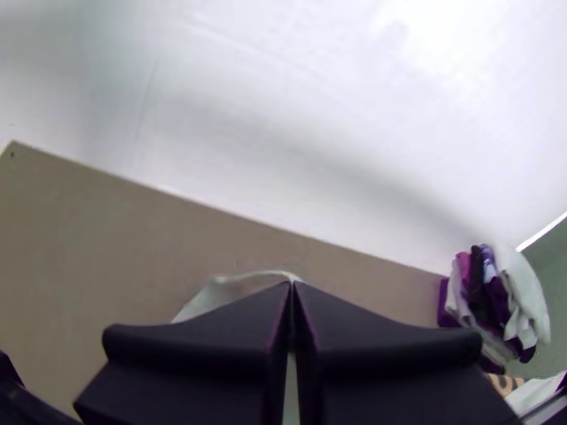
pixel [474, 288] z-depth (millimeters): 451
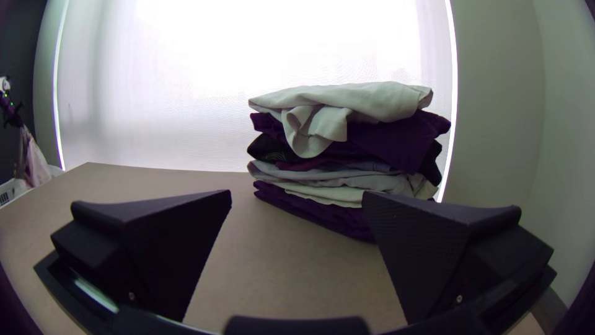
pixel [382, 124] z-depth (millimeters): 255
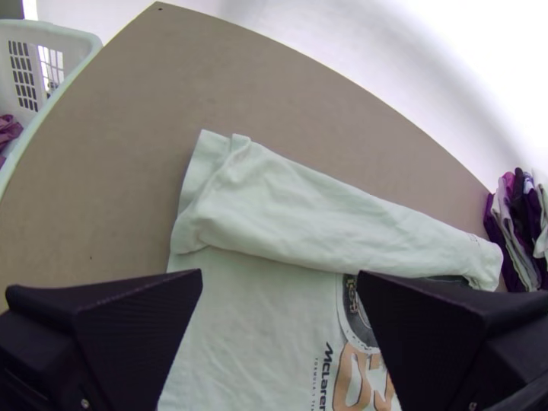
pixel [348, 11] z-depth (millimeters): 364
